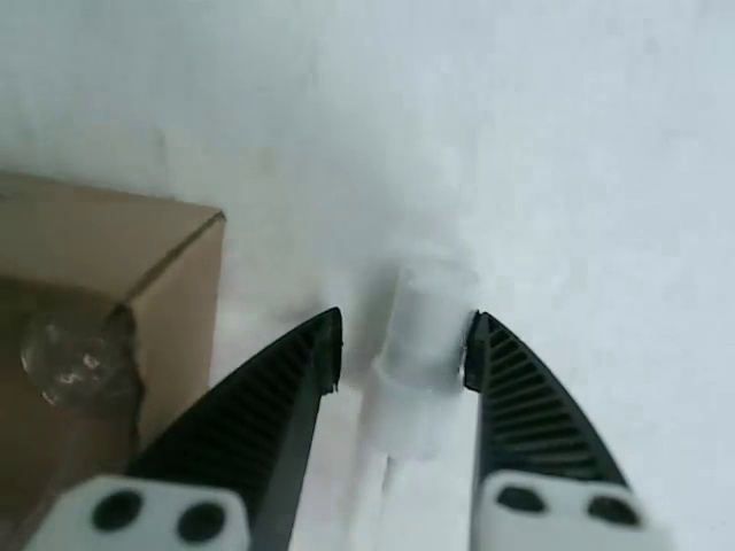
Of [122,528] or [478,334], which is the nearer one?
[122,528]

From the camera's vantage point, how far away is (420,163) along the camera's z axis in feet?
0.497

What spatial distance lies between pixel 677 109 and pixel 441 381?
10.2 centimetres

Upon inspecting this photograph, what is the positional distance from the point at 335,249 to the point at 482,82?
0.063 m

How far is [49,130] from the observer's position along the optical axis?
14.9 cm

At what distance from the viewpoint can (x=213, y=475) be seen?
89 mm

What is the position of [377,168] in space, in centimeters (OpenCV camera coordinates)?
(0.5, -2.9, 15.2)

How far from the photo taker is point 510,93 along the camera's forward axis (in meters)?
0.146

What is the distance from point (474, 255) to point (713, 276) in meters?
0.076

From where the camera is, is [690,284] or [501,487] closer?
[501,487]

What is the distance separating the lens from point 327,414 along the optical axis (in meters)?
0.176

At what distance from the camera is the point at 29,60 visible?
0.143 m

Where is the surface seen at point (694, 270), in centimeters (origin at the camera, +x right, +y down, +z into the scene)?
(10.3, 0.0, 16.2)

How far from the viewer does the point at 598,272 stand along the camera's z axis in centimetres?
16.1

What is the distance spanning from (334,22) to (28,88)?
87 millimetres

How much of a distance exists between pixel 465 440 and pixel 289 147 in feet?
0.368

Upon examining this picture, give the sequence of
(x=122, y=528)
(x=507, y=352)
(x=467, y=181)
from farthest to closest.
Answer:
1. (x=467, y=181)
2. (x=507, y=352)
3. (x=122, y=528)

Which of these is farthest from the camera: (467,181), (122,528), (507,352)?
(467,181)

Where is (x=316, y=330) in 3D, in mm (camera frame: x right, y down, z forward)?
(-11, 16, 133)

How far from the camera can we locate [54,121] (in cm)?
14.9

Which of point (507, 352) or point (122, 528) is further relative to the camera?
point (507, 352)

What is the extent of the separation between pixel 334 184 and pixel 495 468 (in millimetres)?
93

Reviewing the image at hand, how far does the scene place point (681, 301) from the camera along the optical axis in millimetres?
165
